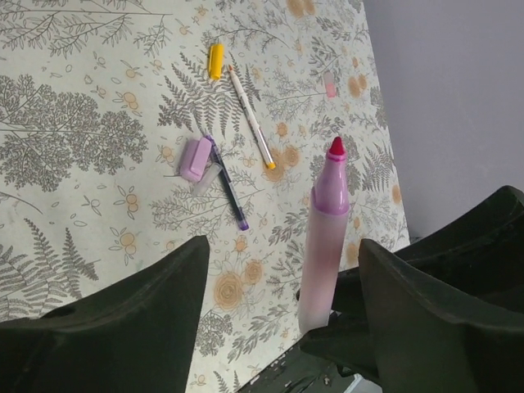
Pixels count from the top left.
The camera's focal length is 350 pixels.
How wide is the lilac-pink pen where the fingers would close on it? Answer in cm. -> I'd put it at 1.5 cm.
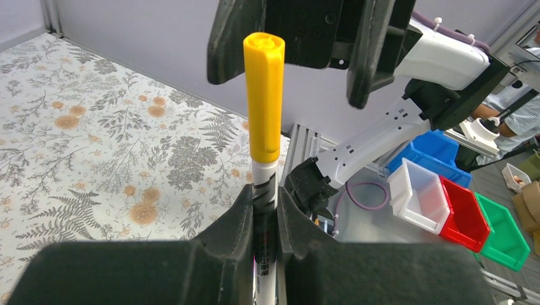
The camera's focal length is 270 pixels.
How wide is the yellow cap where the fingers would close on it? Answer in cm. -> I'd put it at 1.1 cm.
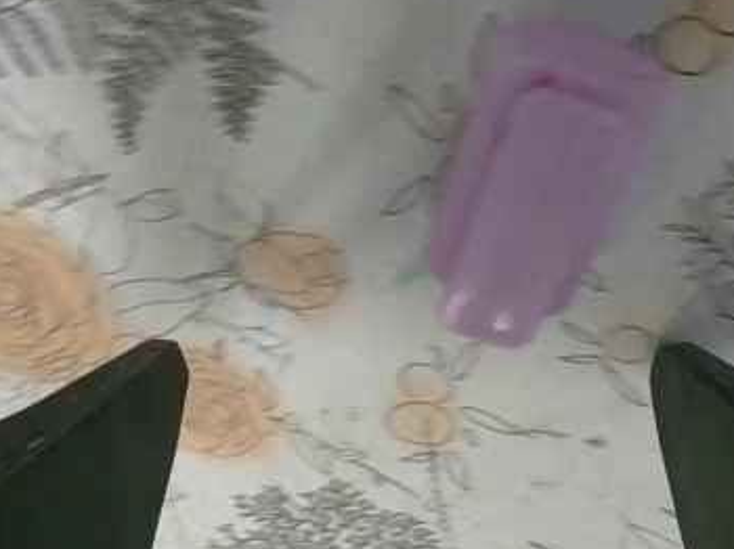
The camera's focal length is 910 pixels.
How wide is the lilac pen cap where the fingers would close on it? Answer in cm. -> I'd put it at 2.5 cm.
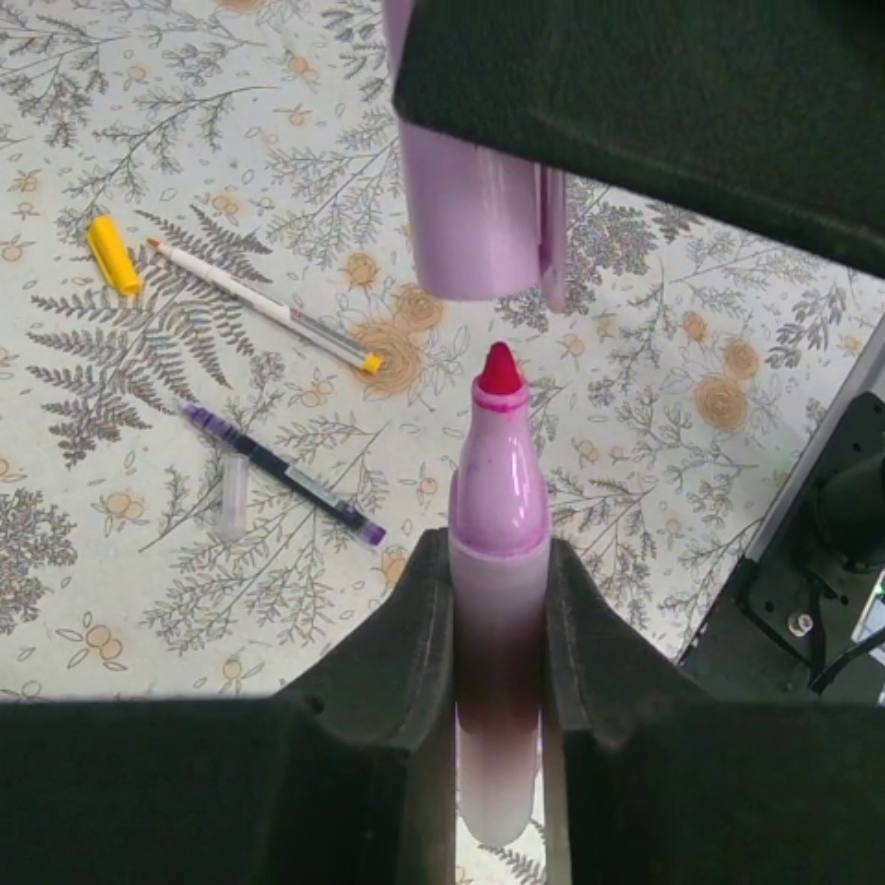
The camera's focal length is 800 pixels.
How wide is the lilac pen @ [496, 515] where the fingers would close on it? Answer in cm. -> I'd put it at 1.3 cm.
